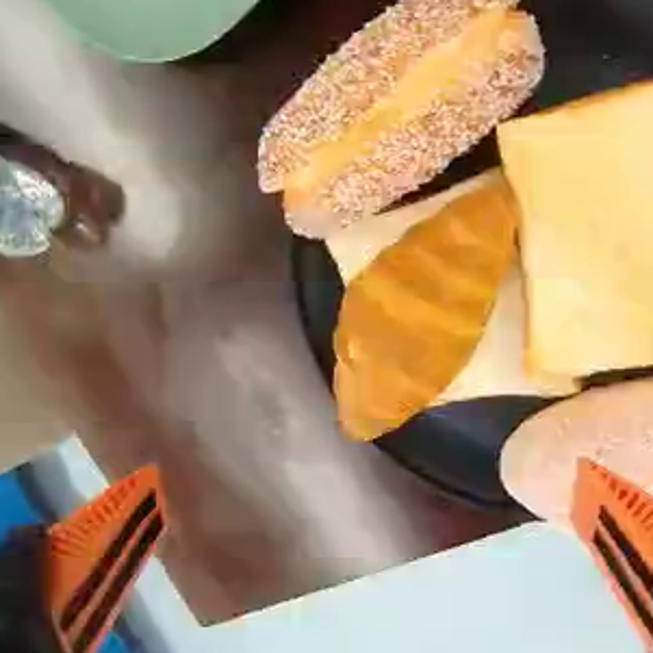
(1) How far does the camera sit from the pale bun at <638, 437>? Answer in m.
Solution: 0.197 m
(2) Any idea how wide the sesame roll at <400, 100> is? Answer in m.
Solution: 0.061 m
(3) Calculate the distance from the white slice at <497, 350> to the sesame roll at <400, 100>. Answer in m.
Solution: 0.119 m
(4) I need the length of the sesame roll at <400, 100>. Answer in m.
Solution: 0.119 m
